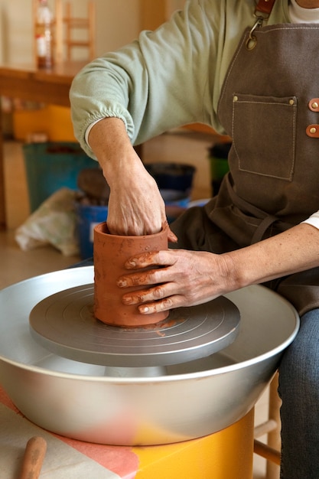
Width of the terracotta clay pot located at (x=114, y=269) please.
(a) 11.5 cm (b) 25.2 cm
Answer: a
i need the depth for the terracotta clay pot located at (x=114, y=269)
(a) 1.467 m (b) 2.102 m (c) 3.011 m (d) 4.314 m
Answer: a
